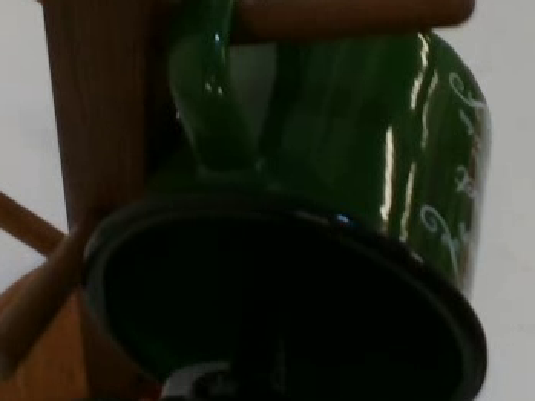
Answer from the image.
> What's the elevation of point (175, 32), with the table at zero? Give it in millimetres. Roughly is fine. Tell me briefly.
Its height is 275 mm.
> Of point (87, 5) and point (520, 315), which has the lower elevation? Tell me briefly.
It's point (520, 315).
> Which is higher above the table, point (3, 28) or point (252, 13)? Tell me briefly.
It's point (252, 13).
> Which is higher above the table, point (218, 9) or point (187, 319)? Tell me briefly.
It's point (218, 9).
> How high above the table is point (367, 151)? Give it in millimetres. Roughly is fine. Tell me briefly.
Its height is 261 mm.
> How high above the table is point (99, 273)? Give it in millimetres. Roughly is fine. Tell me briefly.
Its height is 224 mm.
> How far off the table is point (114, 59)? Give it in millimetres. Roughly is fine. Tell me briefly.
Its height is 265 mm.
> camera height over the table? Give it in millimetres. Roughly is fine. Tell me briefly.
The camera is at 413 mm.
